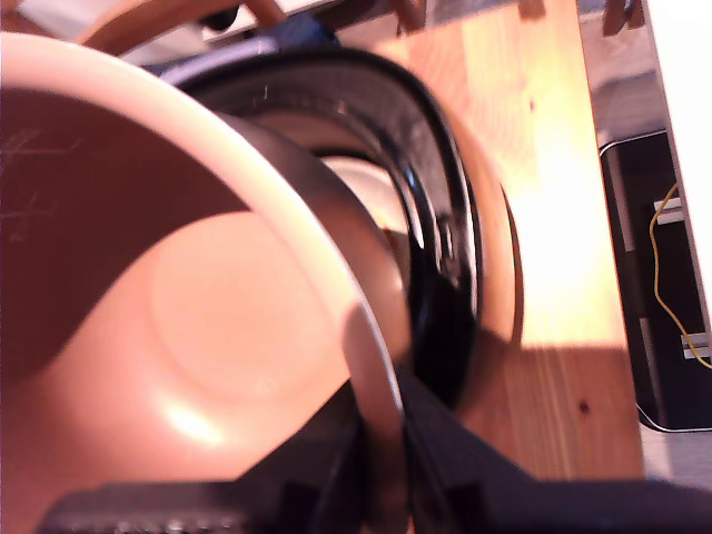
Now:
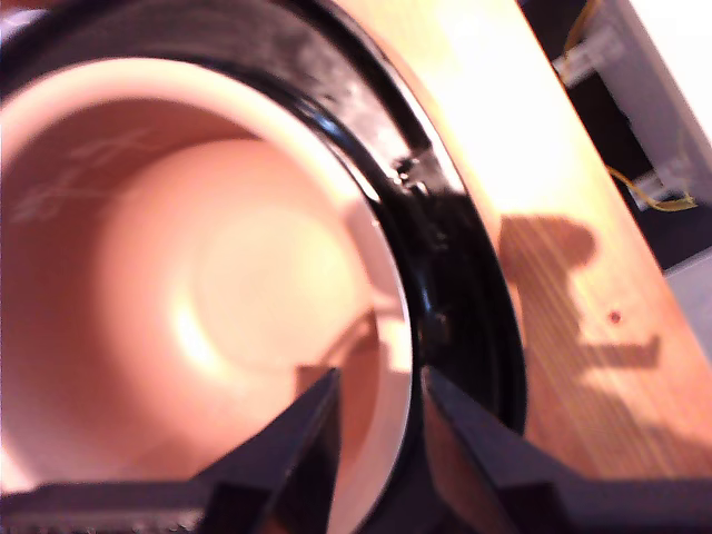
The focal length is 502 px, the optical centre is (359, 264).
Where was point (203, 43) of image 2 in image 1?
[358, 104]
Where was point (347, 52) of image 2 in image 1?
[439, 141]
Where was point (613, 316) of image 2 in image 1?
[583, 406]
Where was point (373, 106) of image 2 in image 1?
[441, 177]
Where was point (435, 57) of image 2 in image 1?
[520, 157]
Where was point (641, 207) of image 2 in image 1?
[687, 355]
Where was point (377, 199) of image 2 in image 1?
[422, 232]
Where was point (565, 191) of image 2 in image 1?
[581, 294]
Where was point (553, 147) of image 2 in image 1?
[584, 257]
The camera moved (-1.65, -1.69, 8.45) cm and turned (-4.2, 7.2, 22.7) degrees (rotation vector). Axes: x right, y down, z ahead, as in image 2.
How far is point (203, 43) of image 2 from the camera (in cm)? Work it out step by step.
Match in image 1: (358, 104)
Lens distortion: small
Without the rotation = (358, 104) rotated by (4.2, -7.2, -22.7) degrees = (223, 86)
Parallax in y = 86 - 43 = 43 px
Pixels from centre = 86 - 264 = -178 px
Depth = (focal length * move down - pixels from centre * move ahead) / parallax = (502 * (-1.69) - (-178) * 8.45) / 43 = (-848.38 - (-1504.1)) / 43 = 655.72 / 43 = 15.2 cm
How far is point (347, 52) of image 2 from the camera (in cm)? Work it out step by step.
Match in image 1: (439, 141)
Lens distortion: small
Without the rotation = (439, 141) rotated by (4.2, -7.2, -22.7) degrees = (316, 93)
Parallax in y = 93 - 52 = 41 px
Pixels from centre = 93 - 264 = -171 px
Depth = (focal length * move down - pixels from centre * move ahead) / parallax = (502 * (-1.69) - (-171) * 8.45) / 41 = (-848.38 - (-1444.95)) / 41 = 596.57 / 41 = 14.6 cm
